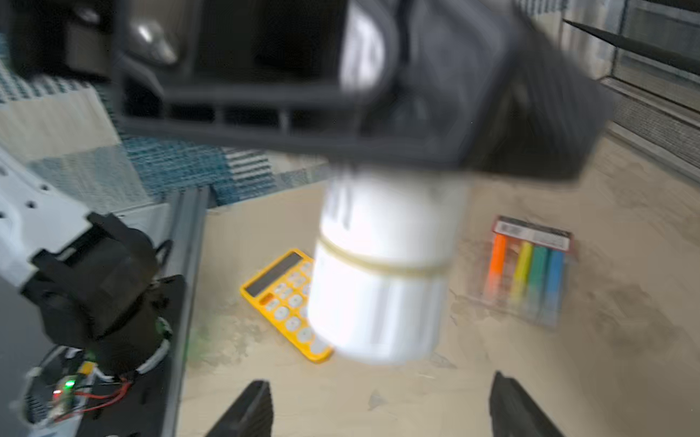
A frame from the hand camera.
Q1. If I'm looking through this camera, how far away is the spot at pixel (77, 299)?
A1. About 12.1 inches.

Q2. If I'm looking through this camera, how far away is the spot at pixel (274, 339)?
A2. About 15.9 inches.

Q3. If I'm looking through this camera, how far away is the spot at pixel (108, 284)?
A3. About 12.8 inches.

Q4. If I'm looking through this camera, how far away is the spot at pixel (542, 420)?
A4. About 3.0 inches.

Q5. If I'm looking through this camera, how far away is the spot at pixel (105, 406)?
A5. About 14.4 inches.

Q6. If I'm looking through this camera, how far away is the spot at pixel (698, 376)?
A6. About 11.8 inches.

